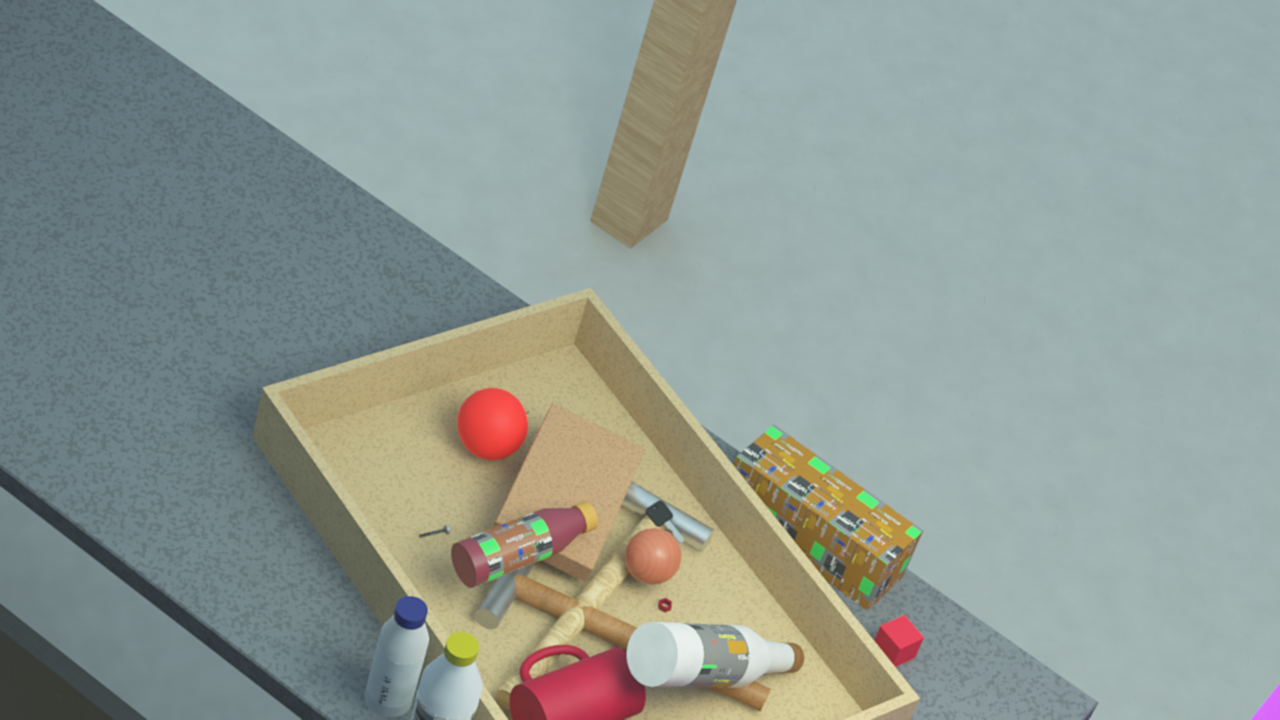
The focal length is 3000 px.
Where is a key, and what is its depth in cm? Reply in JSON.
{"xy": [662, 518], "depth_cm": 305.2}
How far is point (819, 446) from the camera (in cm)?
457.0
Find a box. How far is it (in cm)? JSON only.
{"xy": [830, 517], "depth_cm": 304.4}
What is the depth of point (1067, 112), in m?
5.29
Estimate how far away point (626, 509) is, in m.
3.09
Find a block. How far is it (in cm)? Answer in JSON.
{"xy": [899, 640], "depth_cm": 300.7}
